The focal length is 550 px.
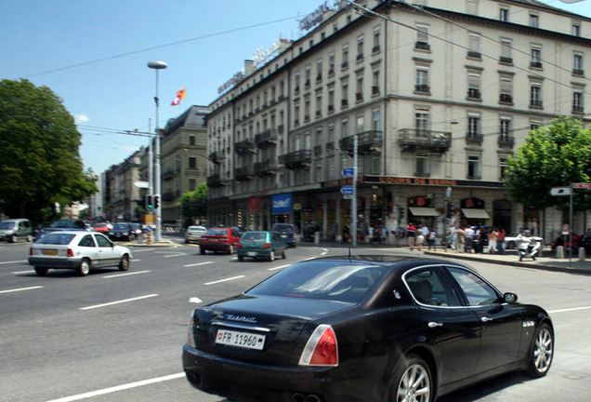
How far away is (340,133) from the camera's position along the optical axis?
5066 cm

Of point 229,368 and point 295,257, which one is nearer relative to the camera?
point 229,368

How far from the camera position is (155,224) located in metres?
41.6

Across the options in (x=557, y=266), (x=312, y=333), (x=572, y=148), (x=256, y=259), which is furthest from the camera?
(x=572, y=148)

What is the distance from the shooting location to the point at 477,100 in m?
46.8

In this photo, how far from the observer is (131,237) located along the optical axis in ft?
165

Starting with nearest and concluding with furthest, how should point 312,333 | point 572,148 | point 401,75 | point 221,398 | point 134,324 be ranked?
point 312,333 < point 221,398 < point 134,324 < point 572,148 < point 401,75

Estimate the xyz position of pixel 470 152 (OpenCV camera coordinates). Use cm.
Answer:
(1494, -416, 4662)

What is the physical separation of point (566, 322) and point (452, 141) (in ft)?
124

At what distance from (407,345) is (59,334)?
5845 millimetres

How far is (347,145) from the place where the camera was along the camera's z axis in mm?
47625

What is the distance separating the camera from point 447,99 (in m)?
45.6

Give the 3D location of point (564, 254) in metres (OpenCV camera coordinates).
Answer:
(15.41, 3.06, 31.30)

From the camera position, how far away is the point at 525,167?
35.0 metres

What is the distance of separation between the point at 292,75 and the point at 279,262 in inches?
1572

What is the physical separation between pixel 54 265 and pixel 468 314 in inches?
579

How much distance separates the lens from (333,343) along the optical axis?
12.6 ft

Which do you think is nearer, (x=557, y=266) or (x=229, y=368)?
(x=229, y=368)

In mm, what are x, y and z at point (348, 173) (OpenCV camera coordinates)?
(3624, -1892, 37719)

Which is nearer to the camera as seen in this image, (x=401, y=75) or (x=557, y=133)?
(x=557, y=133)

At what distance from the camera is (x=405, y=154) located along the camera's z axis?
44312 millimetres

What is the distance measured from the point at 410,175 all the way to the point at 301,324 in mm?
41392

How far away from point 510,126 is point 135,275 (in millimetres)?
40223
